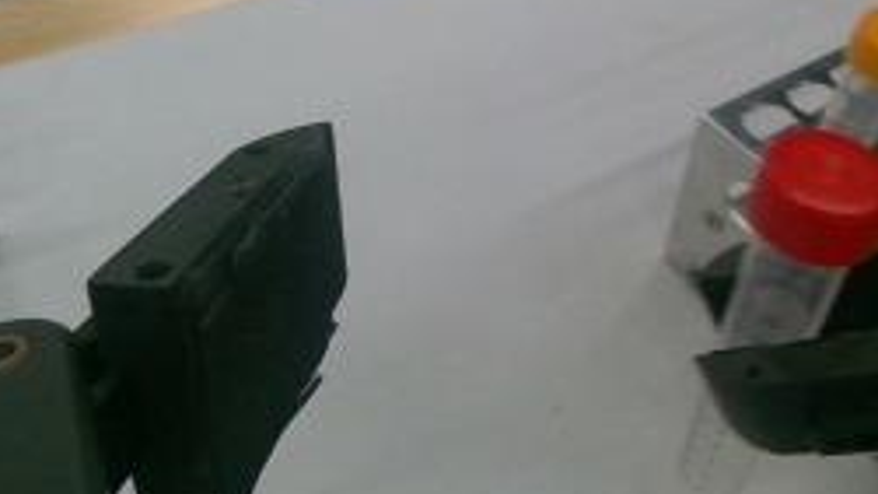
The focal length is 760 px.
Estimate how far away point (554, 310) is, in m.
0.276
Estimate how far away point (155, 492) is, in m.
0.070
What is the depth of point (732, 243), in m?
0.259
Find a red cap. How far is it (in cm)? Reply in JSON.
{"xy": [823, 180], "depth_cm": 11.5}
